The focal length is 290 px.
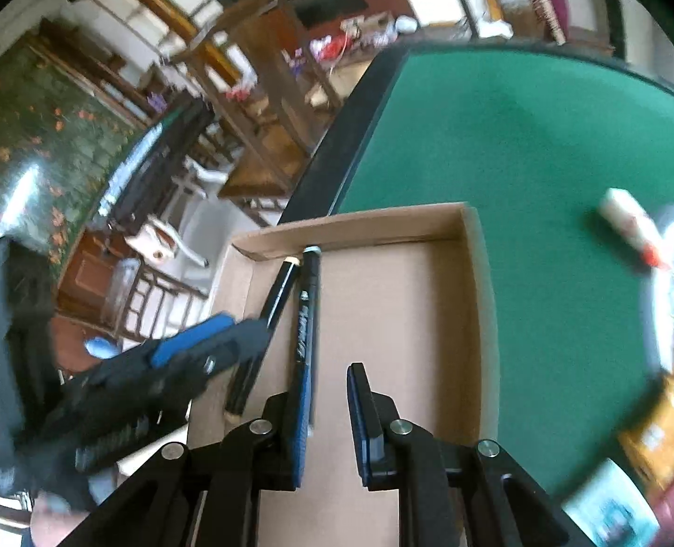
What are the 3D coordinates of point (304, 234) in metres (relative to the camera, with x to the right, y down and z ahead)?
(-0.026, -0.032, 0.231)

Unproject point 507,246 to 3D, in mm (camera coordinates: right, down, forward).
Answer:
(125, -22, 185)

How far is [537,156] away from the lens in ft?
0.658

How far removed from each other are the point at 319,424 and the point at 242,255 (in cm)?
17.0

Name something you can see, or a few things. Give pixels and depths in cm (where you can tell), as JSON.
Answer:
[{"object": "slimmer black pen", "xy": [277, 295], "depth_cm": 23.0}, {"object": "black marker", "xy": [304, 328], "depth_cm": 20.8}, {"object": "green table", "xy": [515, 137], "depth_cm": 22.0}, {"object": "shallow cardboard box", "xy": [375, 231], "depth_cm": 21.3}, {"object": "yellow packet", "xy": [656, 432]}, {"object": "red cap", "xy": [651, 255]}]

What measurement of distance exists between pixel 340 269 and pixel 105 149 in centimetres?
303.5

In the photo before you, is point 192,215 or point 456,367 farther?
point 192,215

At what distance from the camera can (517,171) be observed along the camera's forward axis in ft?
0.673

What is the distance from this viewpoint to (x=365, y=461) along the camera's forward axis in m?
0.066

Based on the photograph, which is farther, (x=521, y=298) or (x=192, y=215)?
(x=192, y=215)

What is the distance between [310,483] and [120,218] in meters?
1.368

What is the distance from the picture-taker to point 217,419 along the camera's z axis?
203 millimetres

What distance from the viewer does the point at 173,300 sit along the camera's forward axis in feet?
5.637

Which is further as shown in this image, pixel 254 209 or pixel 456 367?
pixel 254 209

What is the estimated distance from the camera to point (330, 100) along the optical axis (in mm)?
863

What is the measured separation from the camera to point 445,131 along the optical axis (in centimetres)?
26.2

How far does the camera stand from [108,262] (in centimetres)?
204.0

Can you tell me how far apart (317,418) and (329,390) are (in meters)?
0.021
